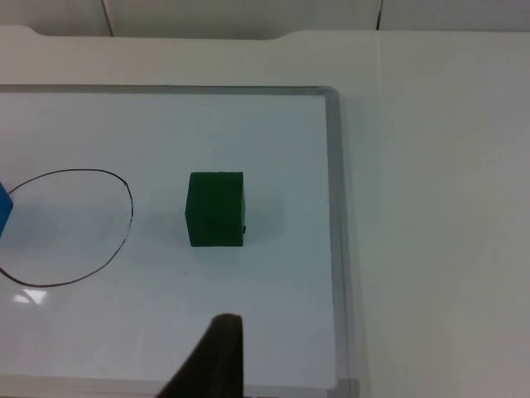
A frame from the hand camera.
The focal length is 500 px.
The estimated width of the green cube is 51 millimeters.
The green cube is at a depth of 438 millimeters.
